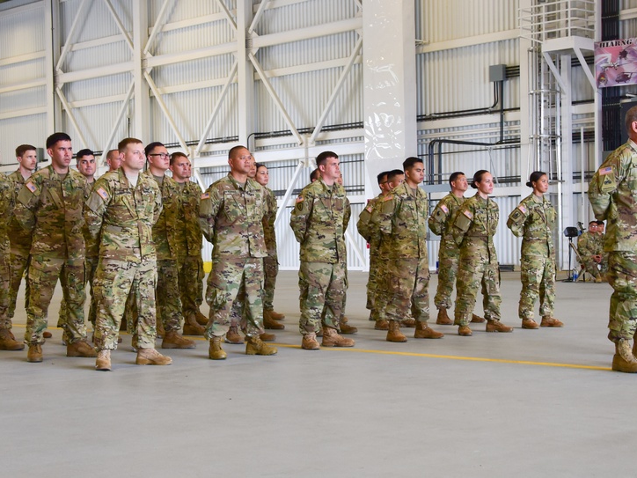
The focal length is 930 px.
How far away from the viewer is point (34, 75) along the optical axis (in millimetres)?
35896

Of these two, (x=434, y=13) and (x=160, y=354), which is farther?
(x=434, y=13)

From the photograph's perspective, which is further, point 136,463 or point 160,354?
point 160,354

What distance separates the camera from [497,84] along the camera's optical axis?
2491 centimetres

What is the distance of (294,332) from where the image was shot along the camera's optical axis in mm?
10584

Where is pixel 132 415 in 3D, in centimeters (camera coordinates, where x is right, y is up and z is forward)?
(-114, -108, 566)

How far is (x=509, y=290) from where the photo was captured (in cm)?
1756

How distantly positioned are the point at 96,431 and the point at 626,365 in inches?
157

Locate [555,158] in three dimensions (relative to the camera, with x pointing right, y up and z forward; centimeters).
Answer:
(611, 209, 2392)

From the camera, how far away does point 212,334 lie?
806 cm

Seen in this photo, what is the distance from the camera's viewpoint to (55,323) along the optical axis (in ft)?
40.7

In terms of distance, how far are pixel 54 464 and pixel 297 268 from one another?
25.0 meters

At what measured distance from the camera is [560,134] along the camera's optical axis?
23541mm

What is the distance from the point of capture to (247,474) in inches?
166

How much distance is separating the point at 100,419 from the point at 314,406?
4.36 feet

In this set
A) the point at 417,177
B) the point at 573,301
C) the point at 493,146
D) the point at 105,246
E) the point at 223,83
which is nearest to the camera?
the point at 105,246

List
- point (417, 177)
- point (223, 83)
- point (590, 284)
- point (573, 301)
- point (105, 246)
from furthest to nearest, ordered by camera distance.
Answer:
1. point (223, 83)
2. point (590, 284)
3. point (573, 301)
4. point (417, 177)
5. point (105, 246)

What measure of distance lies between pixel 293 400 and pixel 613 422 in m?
2.04

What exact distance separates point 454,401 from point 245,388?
154cm

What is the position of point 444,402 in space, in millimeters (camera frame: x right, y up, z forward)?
(809, -1049, 5947)

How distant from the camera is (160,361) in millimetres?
7870

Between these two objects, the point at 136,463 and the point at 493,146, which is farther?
the point at 493,146

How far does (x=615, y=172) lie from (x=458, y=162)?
62.7 feet
